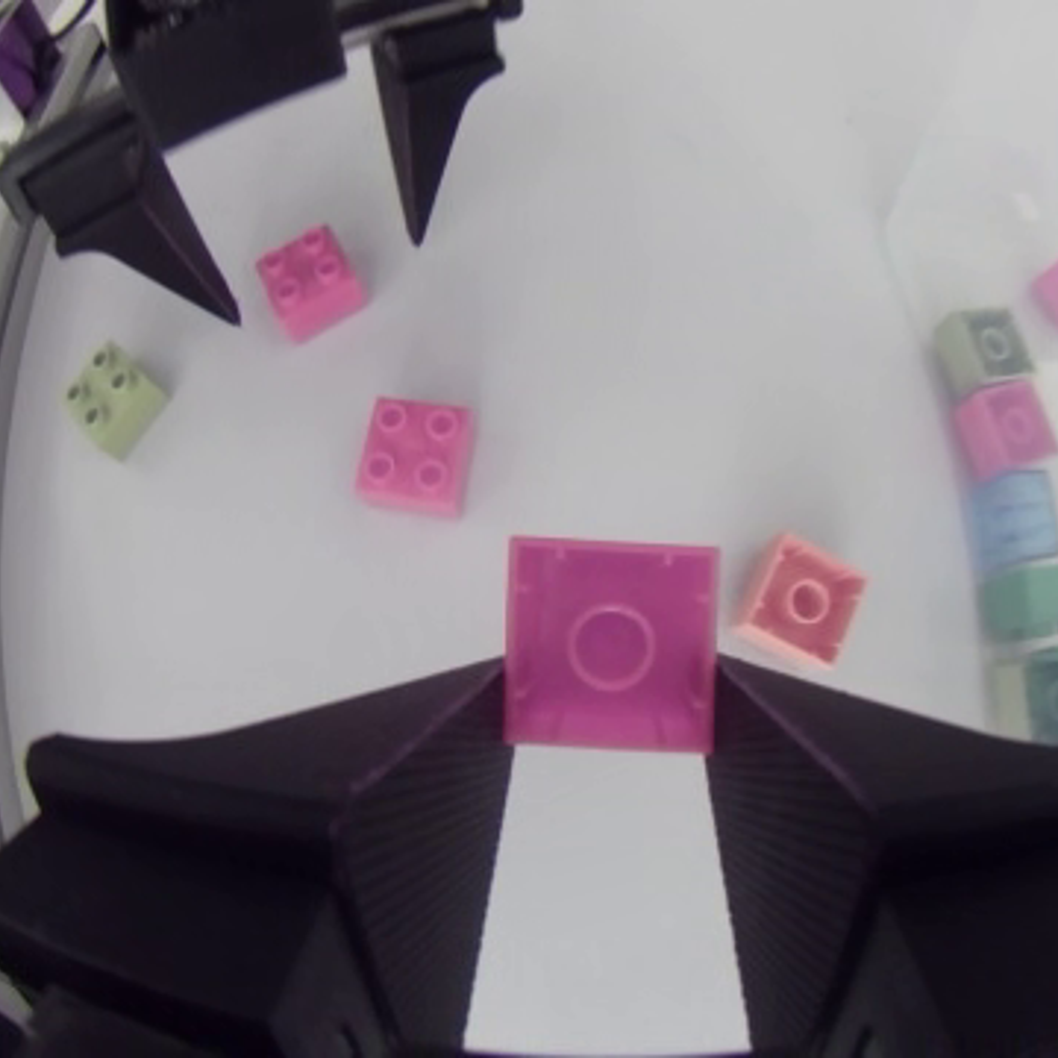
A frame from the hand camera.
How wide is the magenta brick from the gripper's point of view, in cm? About 3.1 centimeters.
